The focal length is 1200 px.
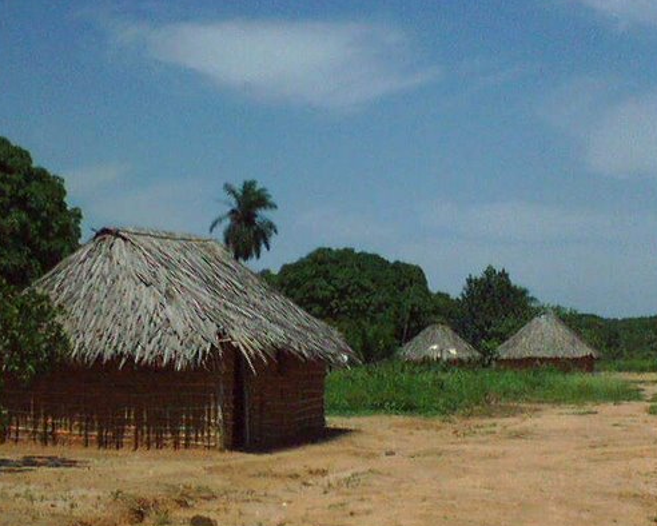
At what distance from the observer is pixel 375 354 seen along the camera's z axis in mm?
53663

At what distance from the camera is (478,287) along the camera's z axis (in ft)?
231

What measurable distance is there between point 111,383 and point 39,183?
13.0 metres

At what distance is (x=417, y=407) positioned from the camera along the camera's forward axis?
33.3 metres

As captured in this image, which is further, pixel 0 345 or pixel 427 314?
pixel 427 314

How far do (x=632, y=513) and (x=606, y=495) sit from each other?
52.5 inches

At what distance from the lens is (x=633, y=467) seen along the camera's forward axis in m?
17.8

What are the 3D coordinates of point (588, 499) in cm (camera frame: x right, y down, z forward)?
(299, 276, 1429)

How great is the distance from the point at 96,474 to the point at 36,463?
68.7 inches

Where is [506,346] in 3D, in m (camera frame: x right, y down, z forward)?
(8.56, 4.06, 59.32)

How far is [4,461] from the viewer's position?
57.7ft

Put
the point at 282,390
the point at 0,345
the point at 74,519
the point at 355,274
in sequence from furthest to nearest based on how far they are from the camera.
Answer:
the point at 355,274 → the point at 282,390 → the point at 0,345 → the point at 74,519

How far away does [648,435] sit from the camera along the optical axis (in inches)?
947

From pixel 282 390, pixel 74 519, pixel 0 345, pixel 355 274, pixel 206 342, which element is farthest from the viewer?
pixel 355 274

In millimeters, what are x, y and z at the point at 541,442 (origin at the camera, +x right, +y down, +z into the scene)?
(3923, 3342, 22771)

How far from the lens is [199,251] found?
23881mm

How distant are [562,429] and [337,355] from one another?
551 centimetres

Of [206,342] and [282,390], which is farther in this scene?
[282,390]

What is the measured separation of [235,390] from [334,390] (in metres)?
14.4

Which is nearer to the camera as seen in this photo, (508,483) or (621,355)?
(508,483)

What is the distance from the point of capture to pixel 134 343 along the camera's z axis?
63.9ft

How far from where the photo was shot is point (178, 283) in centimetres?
2111

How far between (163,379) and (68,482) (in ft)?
17.6
